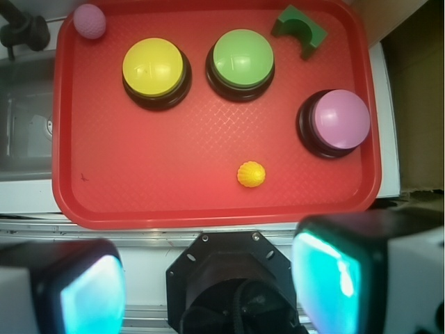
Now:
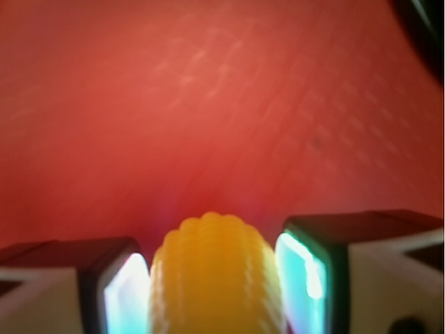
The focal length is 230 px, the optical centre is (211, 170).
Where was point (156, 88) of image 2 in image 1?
[224, 126]
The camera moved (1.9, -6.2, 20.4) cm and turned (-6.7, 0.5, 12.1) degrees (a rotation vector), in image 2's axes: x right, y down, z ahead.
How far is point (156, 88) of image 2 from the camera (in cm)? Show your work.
Same point in image 1: (224, 126)
Lens distortion: small
With the camera's turn undone = (224, 126) rotated by (6.7, -0.5, -12.1) degrees = (210, 96)
Shift in x = 210 - 156 = 54 px
Pixels from centre = 210 - 211 = -1 px
Depth = (focal length × move right - pixels from centre × move ahead) / shift = (230 × 1.9 - (-1) × 20.4) / 54 = (437 - (-20.4)) / 54 = 457.4 / 54 = 8.5 cm
